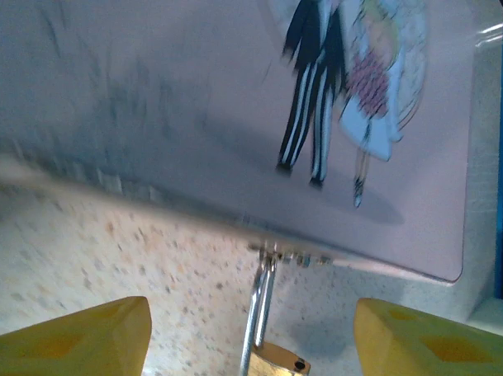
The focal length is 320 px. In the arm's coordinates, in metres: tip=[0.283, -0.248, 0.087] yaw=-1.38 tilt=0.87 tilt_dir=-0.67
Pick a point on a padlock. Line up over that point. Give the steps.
Padlock: pixel (272, 370)
Spot straight below the gripper: (142, 275)
Error right in the image ≈ 0.043 m
Error up in the image ≈ -0.042 m
Image right, in the arm's axes = (cos(yaw), sin(yaw)) = (cos(-1.38), sin(-1.38)) = (0.190, -0.982)
Image up, in the arm's axes = (-sin(yaw), cos(yaw)) = (0.982, 0.190)
Move = error right × image right + error up × image up = 0.043 × (0.190, -0.982) + (-0.042) × (0.982, 0.190) = (-0.033, -0.050) m
Goal = tip + move = (0.283, -0.248) + (-0.033, -0.050) = (0.250, -0.298) m
Distance to move = √((-0.033)² + (-0.050)²) = 0.060 m
Lined up to begin with (within 0.02 m)? 0.060 ≥ 0.02, so no
